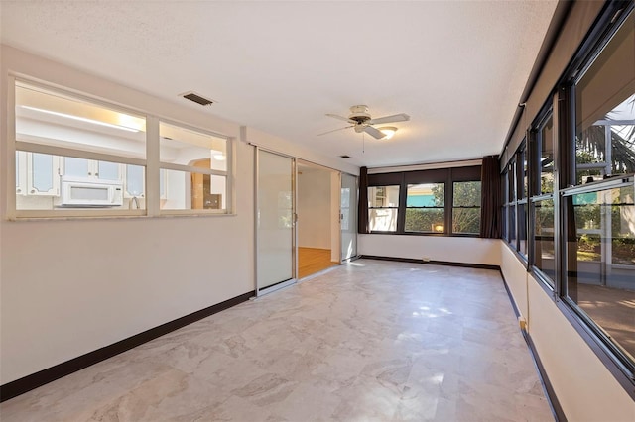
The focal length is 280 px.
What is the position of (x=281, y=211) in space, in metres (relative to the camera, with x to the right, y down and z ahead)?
(-0.59, 0.01, 4.61)

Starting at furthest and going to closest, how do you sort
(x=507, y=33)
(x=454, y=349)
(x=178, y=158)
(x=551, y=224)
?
1. (x=178, y=158)
2. (x=454, y=349)
3. (x=551, y=224)
4. (x=507, y=33)

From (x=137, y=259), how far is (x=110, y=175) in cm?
80

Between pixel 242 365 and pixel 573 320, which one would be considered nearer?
pixel 573 320

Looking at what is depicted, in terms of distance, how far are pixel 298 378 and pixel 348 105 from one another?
8.44 feet

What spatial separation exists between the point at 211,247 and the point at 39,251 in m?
1.55

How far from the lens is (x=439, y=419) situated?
1.70 meters

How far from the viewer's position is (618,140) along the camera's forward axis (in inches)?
47.8

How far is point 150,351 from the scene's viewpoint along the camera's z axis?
2.55 m

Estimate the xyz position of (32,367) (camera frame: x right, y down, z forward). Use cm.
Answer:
(-206, 113, 204)

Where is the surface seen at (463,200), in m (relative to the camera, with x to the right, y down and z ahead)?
(3.26, -0.23, 6.30)

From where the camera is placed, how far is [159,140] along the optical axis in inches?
115

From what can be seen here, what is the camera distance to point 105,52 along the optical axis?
2.02 m

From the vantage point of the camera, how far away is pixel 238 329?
3.00 metres

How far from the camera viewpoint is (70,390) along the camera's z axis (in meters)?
2.01

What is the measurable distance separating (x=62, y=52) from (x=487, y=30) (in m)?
2.92

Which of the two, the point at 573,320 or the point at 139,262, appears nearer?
the point at 573,320

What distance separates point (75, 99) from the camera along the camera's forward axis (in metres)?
2.38

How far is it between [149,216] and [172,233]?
31 centimetres

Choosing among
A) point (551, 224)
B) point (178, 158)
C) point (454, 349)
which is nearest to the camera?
point (551, 224)

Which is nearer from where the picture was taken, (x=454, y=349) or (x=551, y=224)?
(x=551, y=224)

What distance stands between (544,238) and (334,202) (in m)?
4.52

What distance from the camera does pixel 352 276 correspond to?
5336 mm
